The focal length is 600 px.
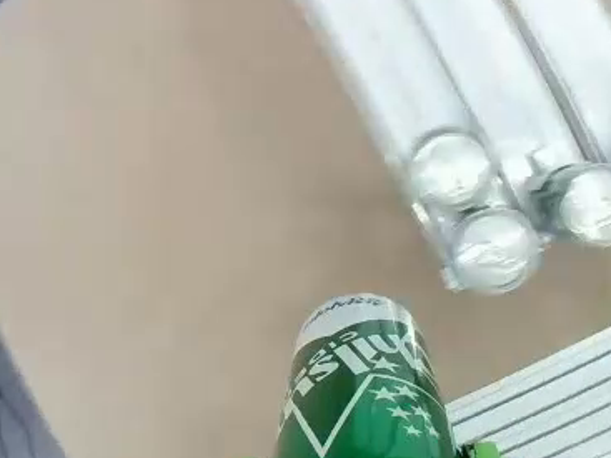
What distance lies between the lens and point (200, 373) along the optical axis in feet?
1.90

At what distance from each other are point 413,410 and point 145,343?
1.632 ft

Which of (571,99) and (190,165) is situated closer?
(571,99)

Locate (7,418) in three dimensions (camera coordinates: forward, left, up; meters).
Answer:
(1.763, 1.002, -0.587)

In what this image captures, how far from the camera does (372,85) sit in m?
0.51

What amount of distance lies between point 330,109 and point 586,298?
28.2cm

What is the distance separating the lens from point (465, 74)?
490 mm

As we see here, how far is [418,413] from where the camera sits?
13.4 cm

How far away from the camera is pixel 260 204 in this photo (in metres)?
0.55

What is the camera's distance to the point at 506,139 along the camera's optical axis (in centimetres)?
48.5

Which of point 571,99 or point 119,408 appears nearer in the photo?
point 571,99

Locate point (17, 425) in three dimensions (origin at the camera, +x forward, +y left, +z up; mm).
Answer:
(1756, 962, -606)

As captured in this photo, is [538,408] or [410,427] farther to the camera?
[538,408]

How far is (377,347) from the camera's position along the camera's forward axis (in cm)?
16.8

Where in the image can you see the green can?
(367, 455)

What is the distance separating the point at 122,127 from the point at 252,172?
0.474 ft

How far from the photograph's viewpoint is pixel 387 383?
146 mm

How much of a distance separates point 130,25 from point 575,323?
1.666ft
